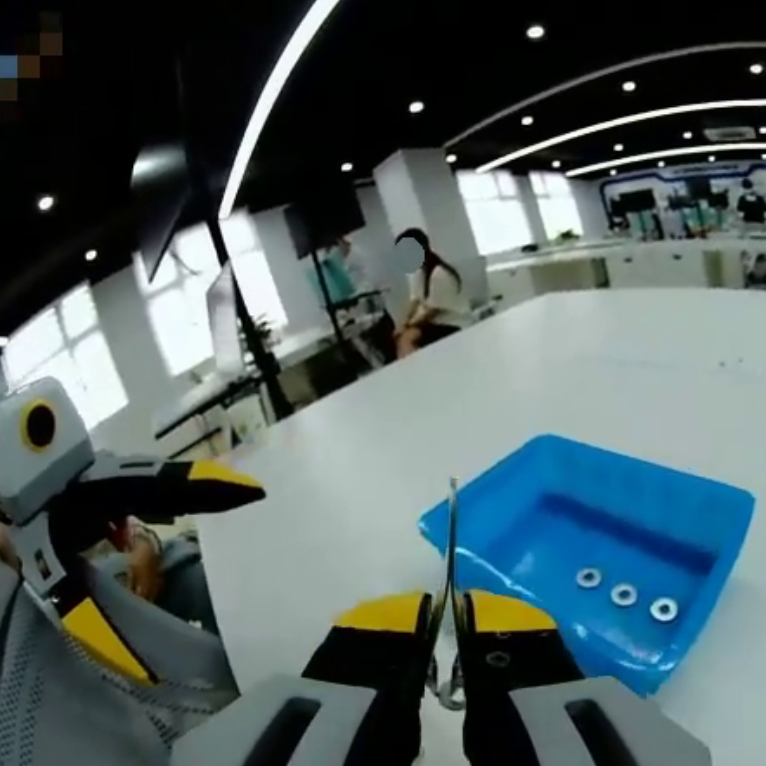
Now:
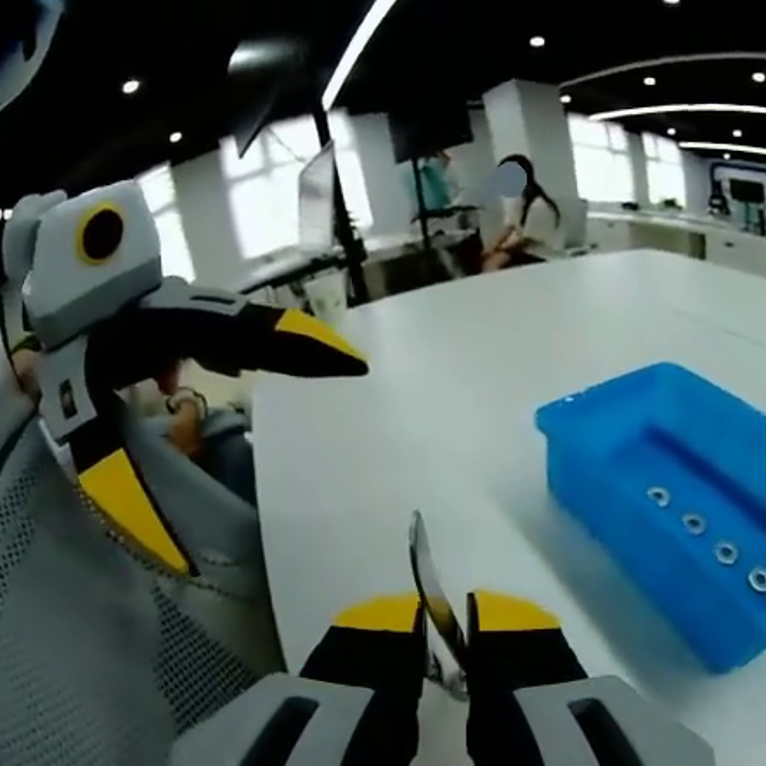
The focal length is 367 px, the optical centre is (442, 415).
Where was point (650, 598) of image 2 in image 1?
hidden
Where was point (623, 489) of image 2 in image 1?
[496, 576]
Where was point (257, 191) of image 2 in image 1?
[173, 304]
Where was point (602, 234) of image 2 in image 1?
[505, 286]
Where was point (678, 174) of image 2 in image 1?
[570, 204]
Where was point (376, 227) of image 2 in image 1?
[291, 325]
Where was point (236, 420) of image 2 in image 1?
[188, 550]
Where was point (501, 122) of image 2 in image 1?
[393, 196]
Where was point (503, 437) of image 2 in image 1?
[413, 536]
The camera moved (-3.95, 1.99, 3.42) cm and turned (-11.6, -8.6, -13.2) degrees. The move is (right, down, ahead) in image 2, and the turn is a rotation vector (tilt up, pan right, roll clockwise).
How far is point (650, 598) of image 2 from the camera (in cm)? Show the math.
Match in image 1: hidden, so can't triangulate
Depth ≈ 13.7 cm
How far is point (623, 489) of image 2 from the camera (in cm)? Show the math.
Match in image 1: (496, 576)
Lens distortion: too large to triangulate
Depth ≈ 14.0 cm
